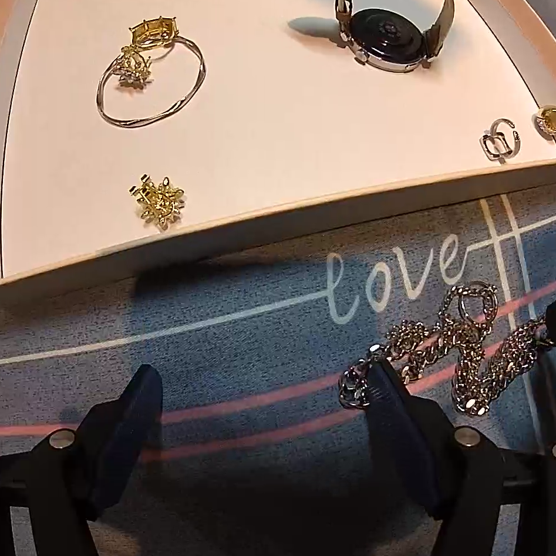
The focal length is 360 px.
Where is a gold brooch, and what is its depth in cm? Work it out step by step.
Pixel: (159, 200)
Endpoints: (140, 219), (173, 184)
Size in pixels = sqrt((173 - 140)^2 + (219 - 184)^2) = 48 px
True size ≈ 1.8 cm
Depth = focal length * true size / size in pixels = 360 * 1.8 / 48 = 13.5 cm
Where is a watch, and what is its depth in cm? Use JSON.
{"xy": [388, 36], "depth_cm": 13.4}
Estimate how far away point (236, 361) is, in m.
0.122
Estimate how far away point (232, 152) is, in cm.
13.5
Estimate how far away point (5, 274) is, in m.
0.129
